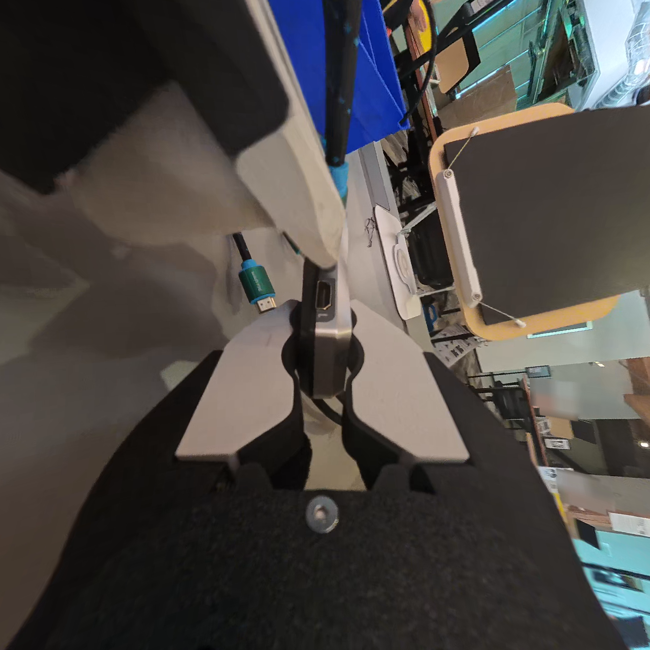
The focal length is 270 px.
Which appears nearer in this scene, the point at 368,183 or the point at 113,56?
the point at 113,56

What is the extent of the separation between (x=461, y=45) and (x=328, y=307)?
3020 millimetres

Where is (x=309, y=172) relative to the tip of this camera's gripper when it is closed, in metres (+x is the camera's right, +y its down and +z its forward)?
(-0.003, -0.024, -0.082)

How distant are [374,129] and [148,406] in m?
0.442

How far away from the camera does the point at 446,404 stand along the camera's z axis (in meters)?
0.075

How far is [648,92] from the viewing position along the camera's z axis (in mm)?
3736

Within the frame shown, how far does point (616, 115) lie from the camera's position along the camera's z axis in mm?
430

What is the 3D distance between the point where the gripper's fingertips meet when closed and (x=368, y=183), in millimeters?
465

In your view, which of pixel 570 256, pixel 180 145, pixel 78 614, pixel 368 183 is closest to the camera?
pixel 78 614

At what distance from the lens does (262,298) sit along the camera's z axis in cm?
19.0

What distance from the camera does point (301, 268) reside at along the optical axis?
0.284 m

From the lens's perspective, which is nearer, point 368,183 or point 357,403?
point 357,403

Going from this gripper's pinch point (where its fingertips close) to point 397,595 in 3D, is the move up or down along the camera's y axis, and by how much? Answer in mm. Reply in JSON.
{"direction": "down", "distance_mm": 50}

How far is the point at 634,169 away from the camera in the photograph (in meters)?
0.437

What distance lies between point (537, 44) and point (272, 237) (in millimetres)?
7656

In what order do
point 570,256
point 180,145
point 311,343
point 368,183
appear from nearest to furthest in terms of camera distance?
point 180,145
point 311,343
point 570,256
point 368,183

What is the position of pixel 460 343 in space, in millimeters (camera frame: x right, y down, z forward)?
(1134, 154, 2280)

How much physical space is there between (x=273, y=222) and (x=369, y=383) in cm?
5.3

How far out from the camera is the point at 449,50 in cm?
209.5

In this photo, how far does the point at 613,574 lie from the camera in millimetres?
4001

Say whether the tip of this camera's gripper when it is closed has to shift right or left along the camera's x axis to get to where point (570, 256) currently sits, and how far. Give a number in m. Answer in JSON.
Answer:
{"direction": "right", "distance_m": 0.377}

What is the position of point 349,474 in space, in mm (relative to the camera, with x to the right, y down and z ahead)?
(25, 153, 278)

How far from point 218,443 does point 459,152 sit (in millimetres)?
506

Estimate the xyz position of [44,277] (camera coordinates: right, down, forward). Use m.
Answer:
(-0.125, -0.021, 0.122)

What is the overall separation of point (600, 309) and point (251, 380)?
56.5 centimetres

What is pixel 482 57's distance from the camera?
4.847 m

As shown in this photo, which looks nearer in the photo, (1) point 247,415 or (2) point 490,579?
(2) point 490,579
